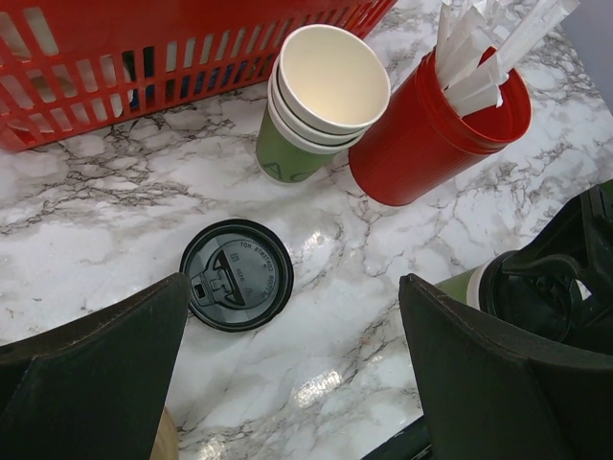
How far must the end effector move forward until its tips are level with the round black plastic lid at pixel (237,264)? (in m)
0.103 m or so.

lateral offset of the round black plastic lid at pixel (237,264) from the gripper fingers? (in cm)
From here, 5.4 cm left.

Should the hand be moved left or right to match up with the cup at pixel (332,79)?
It's right for the cup at pixel (332,79).

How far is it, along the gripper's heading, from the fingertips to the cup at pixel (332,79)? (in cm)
Approx. 18.9 cm.

